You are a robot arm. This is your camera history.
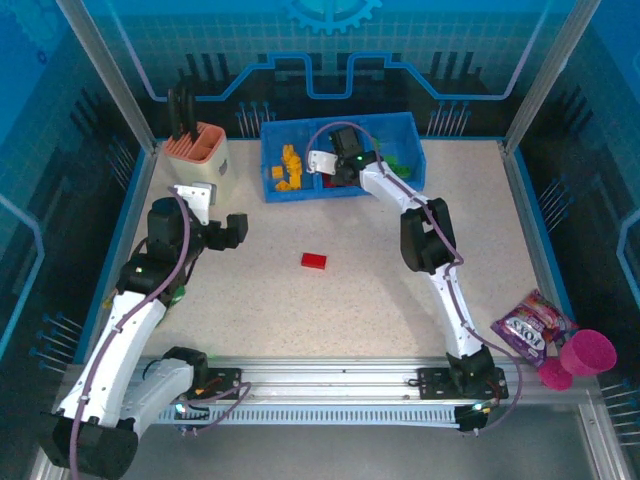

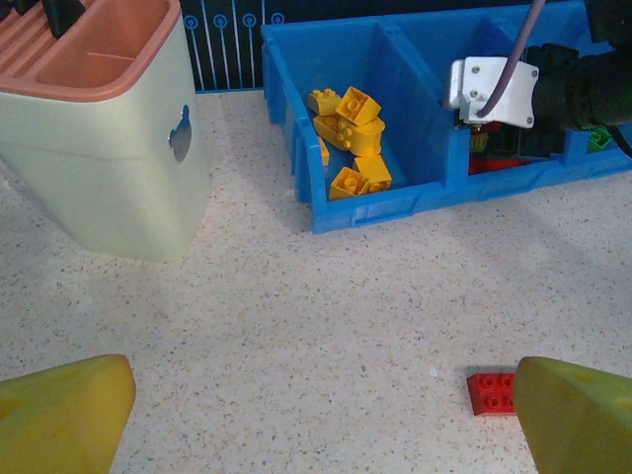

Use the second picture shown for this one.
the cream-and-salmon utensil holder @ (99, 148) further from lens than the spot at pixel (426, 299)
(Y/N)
N
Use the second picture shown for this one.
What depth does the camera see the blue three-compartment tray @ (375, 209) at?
389 millimetres
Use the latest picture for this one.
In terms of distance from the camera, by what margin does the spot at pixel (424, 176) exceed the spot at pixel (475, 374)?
96 millimetres
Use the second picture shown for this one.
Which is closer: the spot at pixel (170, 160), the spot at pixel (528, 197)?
The spot at pixel (170, 160)
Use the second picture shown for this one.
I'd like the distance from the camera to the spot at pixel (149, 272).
380 millimetres
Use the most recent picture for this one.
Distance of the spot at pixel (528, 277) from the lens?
408 millimetres
